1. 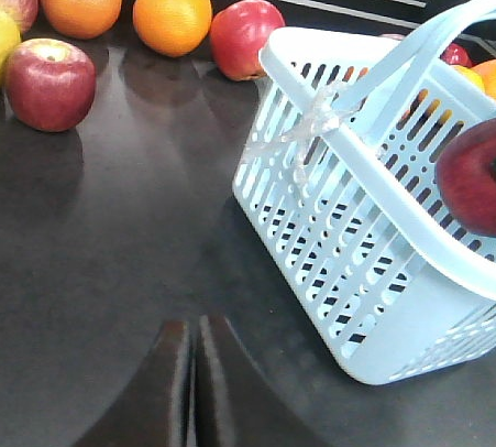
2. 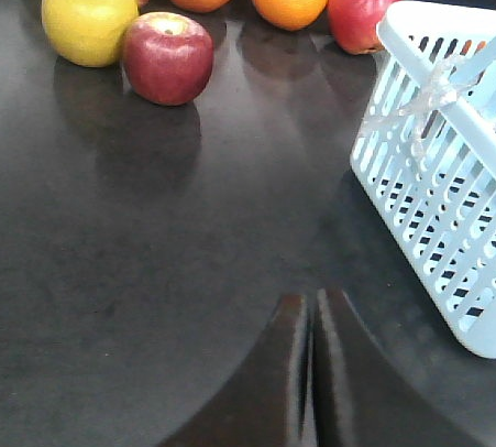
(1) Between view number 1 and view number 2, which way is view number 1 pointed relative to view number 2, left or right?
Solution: right
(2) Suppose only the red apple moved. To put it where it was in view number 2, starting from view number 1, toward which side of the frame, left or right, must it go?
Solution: right
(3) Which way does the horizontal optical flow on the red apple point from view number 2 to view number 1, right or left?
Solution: left
